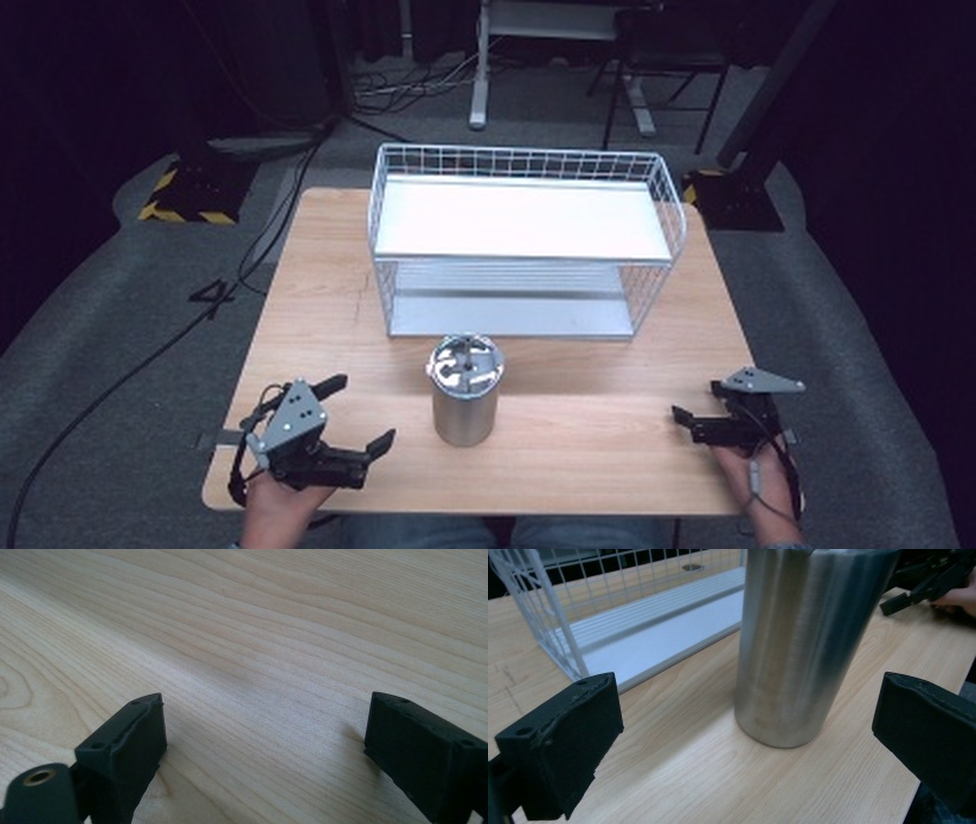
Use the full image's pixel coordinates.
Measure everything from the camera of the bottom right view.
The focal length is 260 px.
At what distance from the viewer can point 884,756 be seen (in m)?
0.230

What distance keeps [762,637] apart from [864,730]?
15.5 cm

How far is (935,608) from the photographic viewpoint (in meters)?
0.461

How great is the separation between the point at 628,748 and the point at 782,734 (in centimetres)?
13.4

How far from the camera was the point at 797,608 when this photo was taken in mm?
148

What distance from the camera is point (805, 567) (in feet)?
0.437

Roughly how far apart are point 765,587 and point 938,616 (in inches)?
17.61

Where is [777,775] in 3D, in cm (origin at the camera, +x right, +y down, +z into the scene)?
(3.8, 7.3, 21.2)

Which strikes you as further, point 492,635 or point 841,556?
point 492,635

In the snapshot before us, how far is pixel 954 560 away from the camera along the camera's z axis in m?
0.384

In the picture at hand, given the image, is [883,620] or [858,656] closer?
[858,656]

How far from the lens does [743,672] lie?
207mm

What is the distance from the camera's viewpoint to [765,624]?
164mm

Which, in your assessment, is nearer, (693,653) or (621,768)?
(621,768)

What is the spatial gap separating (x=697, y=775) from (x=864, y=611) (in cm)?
16.8

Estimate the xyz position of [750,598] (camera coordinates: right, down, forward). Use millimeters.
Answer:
(12, -57, 167)

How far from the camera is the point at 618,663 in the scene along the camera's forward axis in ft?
0.955

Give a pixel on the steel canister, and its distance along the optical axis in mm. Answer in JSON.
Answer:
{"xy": [809, 646], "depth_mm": 162}
